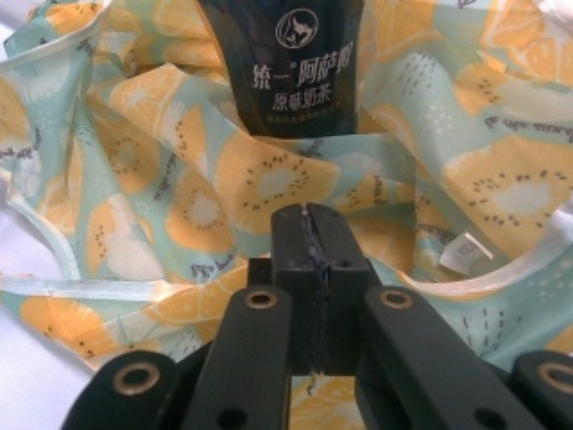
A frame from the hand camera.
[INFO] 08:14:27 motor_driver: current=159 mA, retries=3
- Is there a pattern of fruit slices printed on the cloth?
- Yes, the cloth is printed with fruit slices.
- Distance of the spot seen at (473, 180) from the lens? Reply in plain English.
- The spot seen at (473, 180) sits 12.6 cm from the camera.
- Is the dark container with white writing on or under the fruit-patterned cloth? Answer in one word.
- On
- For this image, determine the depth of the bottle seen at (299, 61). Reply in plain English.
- From the viewpoint of this photo, the bottle seen at (299, 61) is 12.2 cm away.
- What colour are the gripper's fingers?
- The gripper's fingers are black.
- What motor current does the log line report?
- 159 mA
